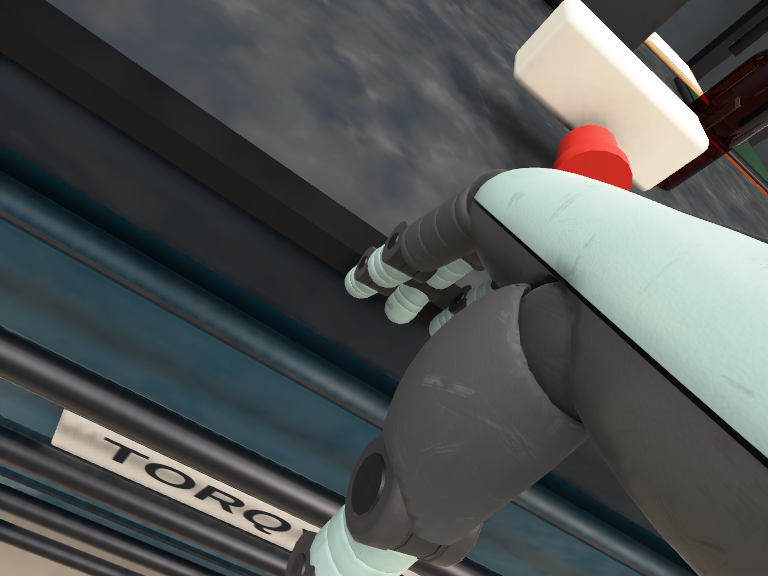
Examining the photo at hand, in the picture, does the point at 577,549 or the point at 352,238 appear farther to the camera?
the point at 577,549

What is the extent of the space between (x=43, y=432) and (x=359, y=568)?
1.502 feet

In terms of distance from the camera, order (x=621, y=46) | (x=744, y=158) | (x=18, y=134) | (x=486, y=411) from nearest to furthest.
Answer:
1. (x=486, y=411)
2. (x=18, y=134)
3. (x=621, y=46)
4. (x=744, y=158)

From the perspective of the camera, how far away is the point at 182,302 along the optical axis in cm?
27.1

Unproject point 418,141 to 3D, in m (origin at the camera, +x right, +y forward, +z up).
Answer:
(0.022, 0.318, 0.093)

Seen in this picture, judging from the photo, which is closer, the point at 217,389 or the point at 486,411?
the point at 486,411

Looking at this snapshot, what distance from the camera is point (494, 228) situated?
0.333 ft

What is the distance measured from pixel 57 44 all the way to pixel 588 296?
199 mm

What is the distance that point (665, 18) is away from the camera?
28.23 inches

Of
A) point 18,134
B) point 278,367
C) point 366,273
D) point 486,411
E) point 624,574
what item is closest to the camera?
point 486,411

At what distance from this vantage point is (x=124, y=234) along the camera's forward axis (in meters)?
0.280

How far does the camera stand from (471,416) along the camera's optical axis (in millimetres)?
78

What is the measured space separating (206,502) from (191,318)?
0.256m

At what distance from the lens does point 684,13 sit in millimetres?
3197

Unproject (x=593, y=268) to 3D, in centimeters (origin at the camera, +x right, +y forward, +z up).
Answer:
(3.0, 7.1, 0.3)

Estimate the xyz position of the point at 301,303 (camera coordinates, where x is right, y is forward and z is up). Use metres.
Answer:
(-0.040, 0.241, -0.007)

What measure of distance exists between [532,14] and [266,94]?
553 millimetres

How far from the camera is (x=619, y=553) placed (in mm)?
370

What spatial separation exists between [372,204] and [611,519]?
0.319 meters

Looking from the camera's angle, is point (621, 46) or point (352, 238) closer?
point (352, 238)

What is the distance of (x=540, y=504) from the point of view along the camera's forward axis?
347mm

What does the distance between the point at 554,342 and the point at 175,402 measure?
0.328m

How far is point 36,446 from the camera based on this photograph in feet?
1.193
